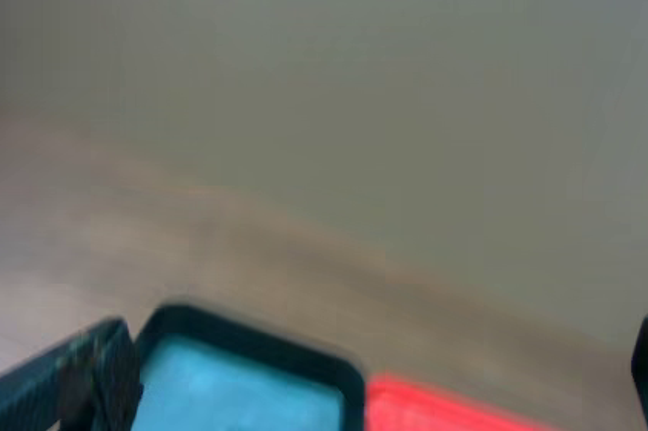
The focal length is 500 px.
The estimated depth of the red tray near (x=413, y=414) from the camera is 18.0 in.
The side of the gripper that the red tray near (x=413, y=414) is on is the right.
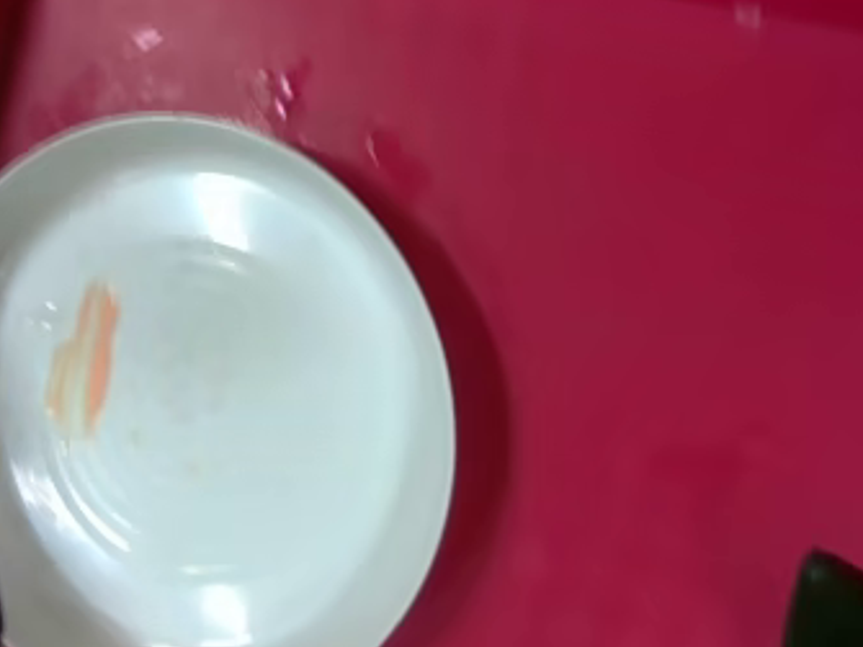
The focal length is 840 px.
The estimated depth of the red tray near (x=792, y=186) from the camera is 8.9 in.
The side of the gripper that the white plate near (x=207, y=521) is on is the left.
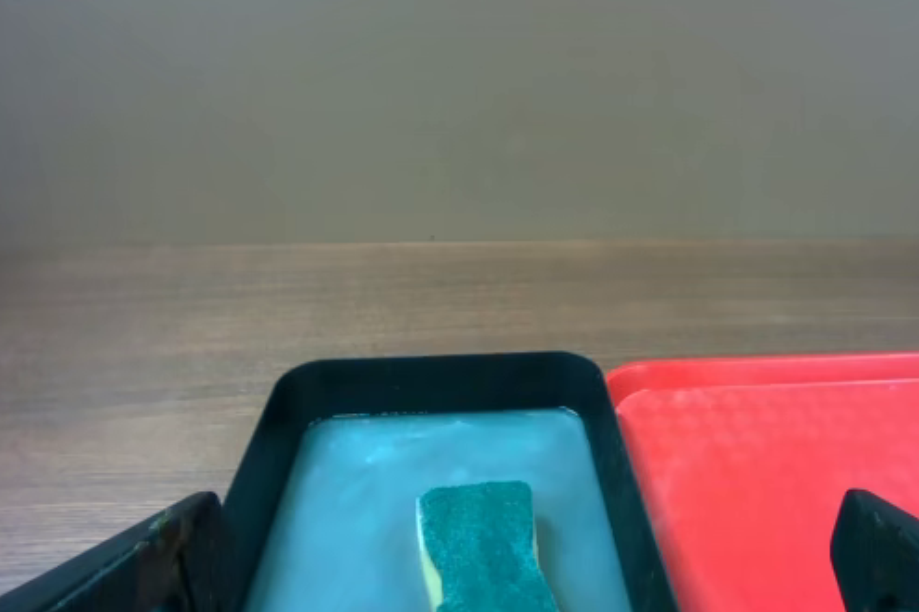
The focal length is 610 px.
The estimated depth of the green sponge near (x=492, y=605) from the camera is 9.3 in.
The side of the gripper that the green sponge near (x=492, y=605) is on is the left.
